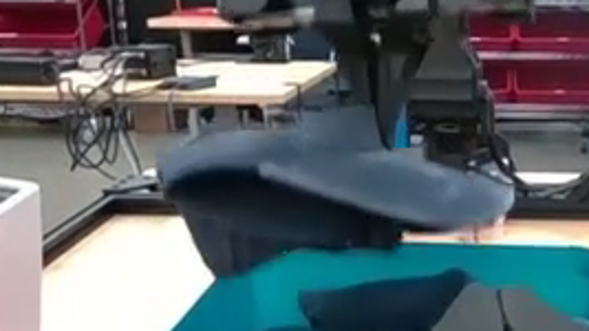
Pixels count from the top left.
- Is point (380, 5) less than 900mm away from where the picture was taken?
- Yes.
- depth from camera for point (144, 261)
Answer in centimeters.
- 68.6cm or so.
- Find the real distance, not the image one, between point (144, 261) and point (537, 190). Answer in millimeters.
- Just about 416mm.
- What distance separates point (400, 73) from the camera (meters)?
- It's roughly 0.412m from the lens.
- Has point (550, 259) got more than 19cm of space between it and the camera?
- Yes.
